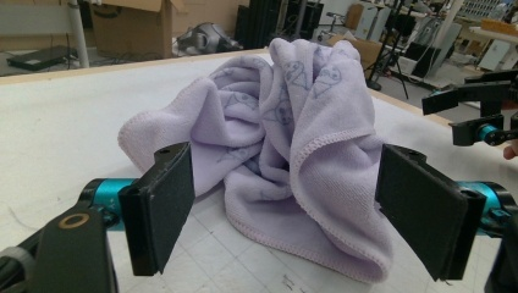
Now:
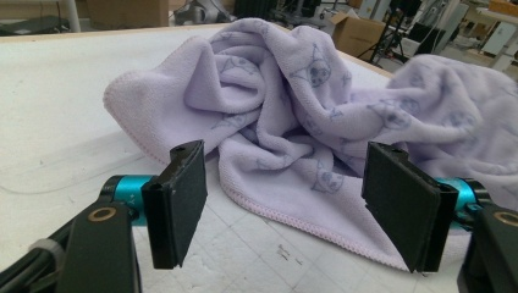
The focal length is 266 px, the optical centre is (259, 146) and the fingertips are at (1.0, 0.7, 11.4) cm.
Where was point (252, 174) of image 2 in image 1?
[256, 204]
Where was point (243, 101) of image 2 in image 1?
[246, 135]
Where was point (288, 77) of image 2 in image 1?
[288, 112]
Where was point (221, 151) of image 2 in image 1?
[227, 184]
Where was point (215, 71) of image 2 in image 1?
[220, 108]
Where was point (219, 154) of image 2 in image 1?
[224, 186]
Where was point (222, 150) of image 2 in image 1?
[228, 183]
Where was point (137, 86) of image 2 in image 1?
[150, 125]
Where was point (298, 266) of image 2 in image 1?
out of view
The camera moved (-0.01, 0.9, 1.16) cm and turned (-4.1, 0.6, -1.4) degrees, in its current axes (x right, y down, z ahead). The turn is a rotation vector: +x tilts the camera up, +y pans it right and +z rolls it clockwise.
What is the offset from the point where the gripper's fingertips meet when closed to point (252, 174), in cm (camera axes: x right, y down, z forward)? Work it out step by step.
Same point in image 1: (256, 204)
Lens distortion: small
Without the rotation = (256, 204) rotated by (4.1, -0.6, 1.4) degrees = (252, 184)
Parallax in y = 184 - 174 = 10 px
Pixels from centre = 184 - 146 = 38 px
Depth = (focal length * move down - pixels from centre * move ahead) / parallax = (266 * 0.9 - 38 * 1.16) / 10 = (239.4 - 44.08) / 10 = 195.32 / 10 = 19.5 cm
Right of the camera = (x - centre x) * depth / focal length = (252 - 259) * 19.5 / 266 = -0.5 cm
Down from the camera = (y - centre y) * depth / focal length = (174 - 146) * 19.5 / 266 = 2.1 cm
Offset = (right, down, depth) - fingertips = (-0.5, 2.1, 19.5) - (1.0, 0.7, 11.4) = (-1.5, 1.4, 8.1) cm
Would the fingertips close on that exact spot? no
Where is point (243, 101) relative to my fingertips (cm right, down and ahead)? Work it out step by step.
Same point in image 1: (246, 135)
Lens distortion: small
Without the rotation = (246, 135) rotated by (4.1, -0.6, 1.4) degrees = (244, 115)
Parallax in y = 115 - 101 = 14 px
Pixels from centre = 115 - 146 = -31 px
Depth = (focal length * move down - pixels from centre * move ahead) / parallax = (266 * 0.9 - (-31) * 1.16) / 14 = (239.4 - (-35.96)) / 14 = 275.36 / 14 = 19.7 cm
Right of the camera = (x - centre x) * depth / focal length = (243 - 259) * 19.7 / 266 = -1.2 cm
Down from the camera = (y - centre y) * depth / focal length = (101 - 146) * 19.7 / 266 = -3.3 cm
Offset = (right, down, depth) - fingertips = (-1.2, -3.3, 19.7) - (1.0, 0.7, 11.4) = (-2.2, -4.0, 8.3) cm
Would the fingertips close on that exact spot? no
